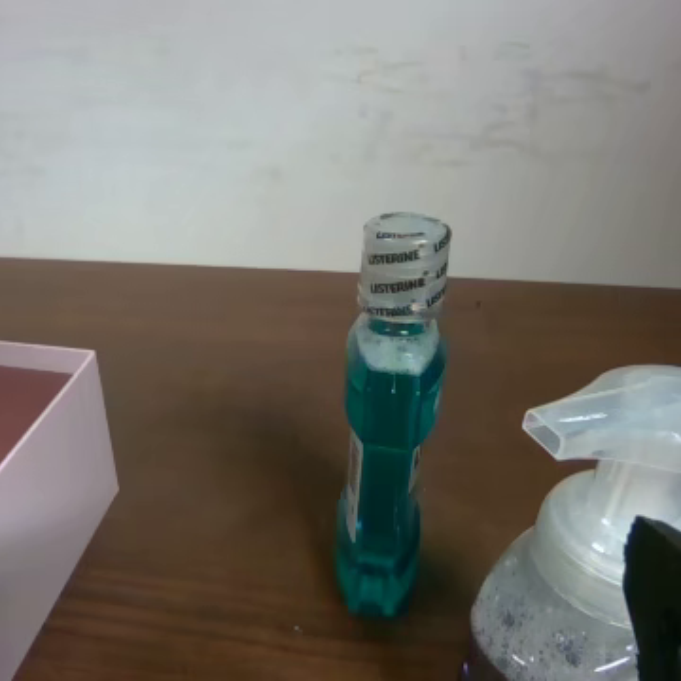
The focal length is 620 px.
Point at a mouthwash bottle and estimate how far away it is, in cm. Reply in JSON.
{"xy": [394, 343], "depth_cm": 21.6}
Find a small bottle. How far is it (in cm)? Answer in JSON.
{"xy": [655, 419], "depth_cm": 13.9}
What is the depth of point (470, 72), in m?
0.515
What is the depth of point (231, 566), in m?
0.305
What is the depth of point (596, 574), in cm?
15.2
